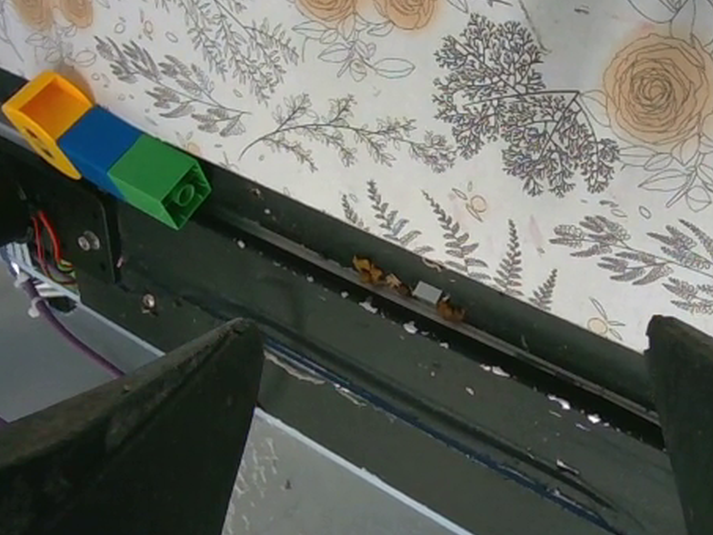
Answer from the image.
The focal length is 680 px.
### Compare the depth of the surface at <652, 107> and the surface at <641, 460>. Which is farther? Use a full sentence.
When the surface at <652, 107> and the surface at <641, 460> are compared by camera distance, the farther is the surface at <641, 460>.

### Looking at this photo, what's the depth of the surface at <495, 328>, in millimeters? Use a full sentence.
In this image, the depth of the surface at <495, 328> is roughly 337 mm.

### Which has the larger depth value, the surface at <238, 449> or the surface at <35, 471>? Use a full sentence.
Between the surface at <238, 449> and the surface at <35, 471>, the greater distance from the camera belongs to the surface at <238, 449>.

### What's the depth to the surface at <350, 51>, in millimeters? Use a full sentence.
Seen from the camera, the surface at <350, 51> lies at a depth of 296 mm.

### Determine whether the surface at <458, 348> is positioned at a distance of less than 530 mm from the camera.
yes

